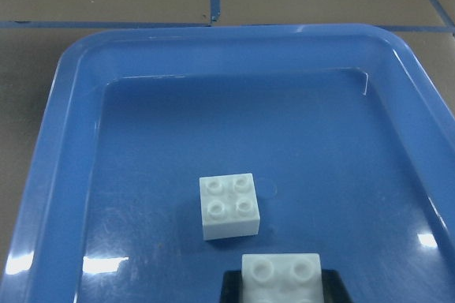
1. What's the minimum gripper opening that fits around the free block seen at (229, 205)? I need it in cm. A rough figure will do.
The real width of the free block seen at (229, 205) is roughly 3 centimeters.
2. Which is further into the scene, the free block seen at (229, 205) or the held block seen at (283, 295)?
Between the free block seen at (229, 205) and the held block seen at (283, 295), the greater distance from the camera belongs to the free block.
